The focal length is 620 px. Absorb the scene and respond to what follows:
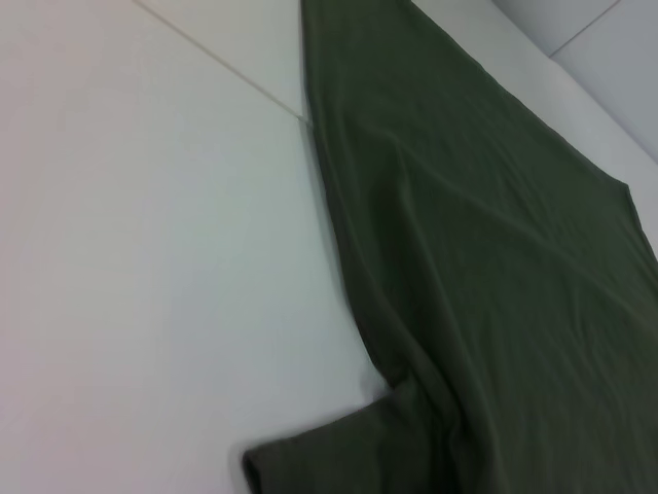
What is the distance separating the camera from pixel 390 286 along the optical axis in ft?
1.01

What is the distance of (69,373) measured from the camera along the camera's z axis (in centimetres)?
18.1

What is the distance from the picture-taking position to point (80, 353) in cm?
18.7

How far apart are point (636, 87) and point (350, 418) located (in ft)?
3.11

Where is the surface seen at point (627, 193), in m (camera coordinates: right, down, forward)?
(0.364, -0.068, 0.754)

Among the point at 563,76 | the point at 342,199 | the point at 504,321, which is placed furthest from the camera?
the point at 563,76

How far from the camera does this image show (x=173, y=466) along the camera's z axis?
0.19 m

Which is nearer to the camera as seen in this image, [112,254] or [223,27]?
[112,254]

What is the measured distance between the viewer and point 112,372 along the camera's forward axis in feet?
0.63

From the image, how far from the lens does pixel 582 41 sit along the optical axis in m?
0.94

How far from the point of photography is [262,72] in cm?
34.8

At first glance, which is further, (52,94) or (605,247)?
(605,247)

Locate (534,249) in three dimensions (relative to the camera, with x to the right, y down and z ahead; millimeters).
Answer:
(161, -1, 477)

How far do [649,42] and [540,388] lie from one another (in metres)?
0.78

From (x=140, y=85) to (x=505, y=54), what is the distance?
0.60m

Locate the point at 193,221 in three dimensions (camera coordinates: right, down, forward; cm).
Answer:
(-5.1, -1.2, 24.8)

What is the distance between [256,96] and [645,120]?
91.9 cm

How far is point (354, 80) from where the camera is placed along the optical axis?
1.371 ft

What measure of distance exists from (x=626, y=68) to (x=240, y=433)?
0.97m

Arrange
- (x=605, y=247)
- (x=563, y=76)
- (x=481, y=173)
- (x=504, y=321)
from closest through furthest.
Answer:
(x=504, y=321) < (x=481, y=173) < (x=605, y=247) < (x=563, y=76)

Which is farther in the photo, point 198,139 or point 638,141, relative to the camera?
point 638,141

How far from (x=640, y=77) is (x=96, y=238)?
99.4 cm

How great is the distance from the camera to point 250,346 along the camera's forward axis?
9.20 inches
